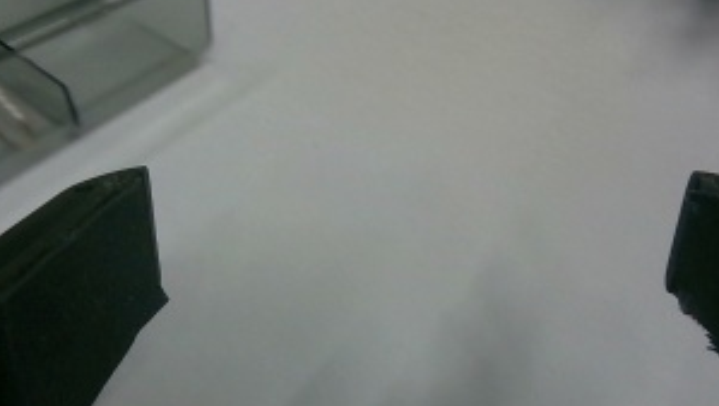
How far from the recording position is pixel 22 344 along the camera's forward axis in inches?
2.36

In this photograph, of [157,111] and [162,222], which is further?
[157,111]

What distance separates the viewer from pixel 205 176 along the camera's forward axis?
7.03 inches

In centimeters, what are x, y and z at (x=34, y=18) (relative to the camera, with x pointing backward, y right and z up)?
(-21.6, -13.8, 7.9)

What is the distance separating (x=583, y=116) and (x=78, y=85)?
198mm

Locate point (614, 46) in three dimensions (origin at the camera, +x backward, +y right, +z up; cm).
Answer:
(-26.7, 13.4, 8.2)

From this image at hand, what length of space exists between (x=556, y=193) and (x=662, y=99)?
9.6cm

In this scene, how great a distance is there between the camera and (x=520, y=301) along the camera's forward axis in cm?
16.5

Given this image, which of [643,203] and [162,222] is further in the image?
[643,203]

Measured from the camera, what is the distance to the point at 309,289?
15.8 centimetres

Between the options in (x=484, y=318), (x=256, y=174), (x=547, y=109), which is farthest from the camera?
(x=547, y=109)

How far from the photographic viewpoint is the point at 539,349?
15.6 cm

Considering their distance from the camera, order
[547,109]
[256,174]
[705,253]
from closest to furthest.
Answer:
[705,253] → [256,174] → [547,109]

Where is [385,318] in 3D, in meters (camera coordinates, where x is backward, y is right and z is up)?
(-0.156, 0.008, -0.034)

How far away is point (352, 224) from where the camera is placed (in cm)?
17.5

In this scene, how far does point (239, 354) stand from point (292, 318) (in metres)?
0.02

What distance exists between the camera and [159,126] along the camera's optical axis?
190mm

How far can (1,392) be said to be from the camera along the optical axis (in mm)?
59

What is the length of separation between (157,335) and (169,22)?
0.11 m

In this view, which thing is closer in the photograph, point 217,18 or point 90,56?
point 90,56

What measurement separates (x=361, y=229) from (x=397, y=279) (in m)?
0.02

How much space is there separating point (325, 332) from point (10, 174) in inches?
4.48

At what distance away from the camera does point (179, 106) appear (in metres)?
0.20
